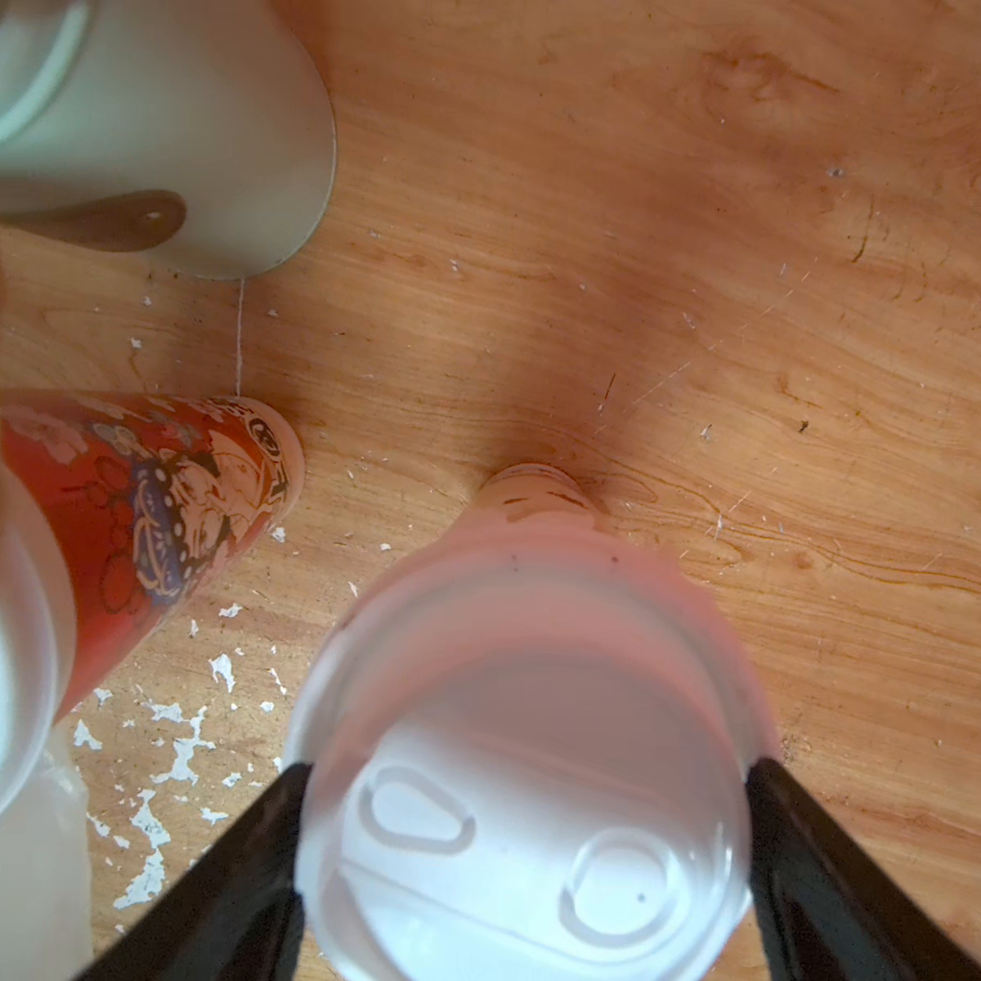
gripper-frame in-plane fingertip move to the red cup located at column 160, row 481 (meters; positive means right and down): (-0.10, -0.02)
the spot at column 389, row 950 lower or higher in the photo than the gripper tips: lower
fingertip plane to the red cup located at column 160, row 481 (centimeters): 7
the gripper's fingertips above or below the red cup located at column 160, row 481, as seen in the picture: below
